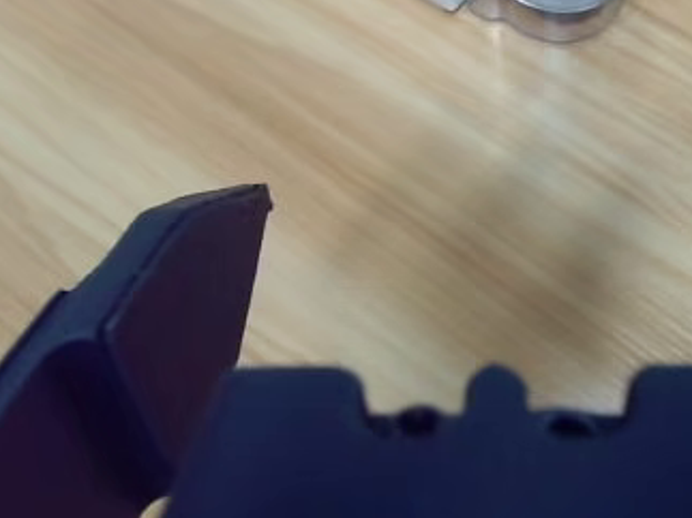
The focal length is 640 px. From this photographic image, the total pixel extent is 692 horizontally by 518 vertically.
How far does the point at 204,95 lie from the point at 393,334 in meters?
0.147

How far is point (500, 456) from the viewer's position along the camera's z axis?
0.049 m

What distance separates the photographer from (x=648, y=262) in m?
0.251

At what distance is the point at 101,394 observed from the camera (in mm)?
82

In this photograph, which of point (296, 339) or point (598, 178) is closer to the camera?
point (598, 178)

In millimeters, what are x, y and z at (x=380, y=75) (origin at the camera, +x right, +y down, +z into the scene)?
(15, -86, 300)

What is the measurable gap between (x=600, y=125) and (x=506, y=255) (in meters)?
0.074

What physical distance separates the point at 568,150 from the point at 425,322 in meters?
0.099

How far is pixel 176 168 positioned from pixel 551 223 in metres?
0.174

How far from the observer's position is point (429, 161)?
285 millimetres

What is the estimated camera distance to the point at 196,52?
327 millimetres

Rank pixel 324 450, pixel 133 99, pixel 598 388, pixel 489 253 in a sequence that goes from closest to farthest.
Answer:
pixel 324 450 < pixel 598 388 < pixel 489 253 < pixel 133 99

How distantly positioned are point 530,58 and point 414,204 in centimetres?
8.8

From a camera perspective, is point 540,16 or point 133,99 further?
point 133,99

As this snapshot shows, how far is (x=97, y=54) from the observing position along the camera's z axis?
340 mm

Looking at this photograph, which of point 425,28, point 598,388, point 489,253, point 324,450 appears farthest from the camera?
point 425,28

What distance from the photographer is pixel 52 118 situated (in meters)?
0.338

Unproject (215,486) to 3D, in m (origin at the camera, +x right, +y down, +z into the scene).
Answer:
(-0.009, 0.017, 0.052)

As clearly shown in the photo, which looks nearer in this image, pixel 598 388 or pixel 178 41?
pixel 598 388

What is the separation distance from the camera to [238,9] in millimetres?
326

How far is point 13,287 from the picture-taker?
0.323 meters

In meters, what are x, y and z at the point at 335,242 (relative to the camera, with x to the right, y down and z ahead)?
(-0.004, -0.007, 0.289)
